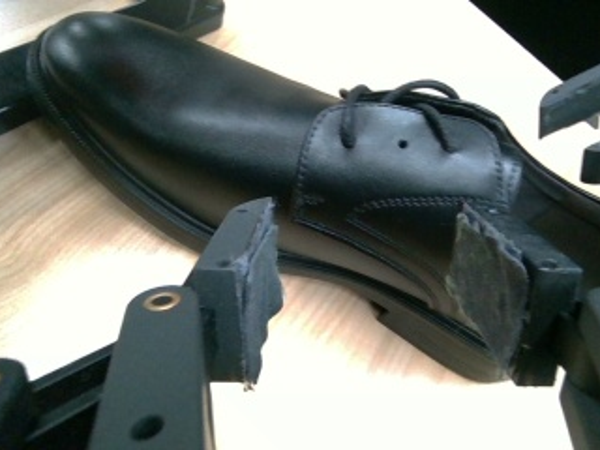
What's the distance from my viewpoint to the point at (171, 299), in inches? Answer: Maybe 2.9 in.
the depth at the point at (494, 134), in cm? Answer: Approximately 14.4 cm.
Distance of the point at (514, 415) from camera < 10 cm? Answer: No.
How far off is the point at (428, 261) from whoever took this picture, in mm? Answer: 151 mm.
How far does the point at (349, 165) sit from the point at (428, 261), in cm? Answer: Roughly 4.7 cm.
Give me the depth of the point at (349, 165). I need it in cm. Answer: The depth is 14.8 cm.
